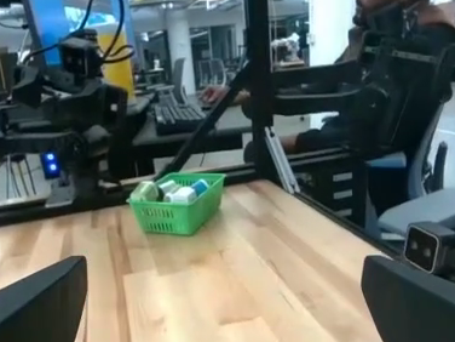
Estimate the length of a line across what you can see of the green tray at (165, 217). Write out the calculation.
Physical size ≈ 14.9 cm
Edge pixels: (130, 204), (219, 204)
Size in the image = 219 - 130 = 89 px
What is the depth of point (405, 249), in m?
0.438
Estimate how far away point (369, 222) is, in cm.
92.7
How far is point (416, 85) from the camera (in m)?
0.847
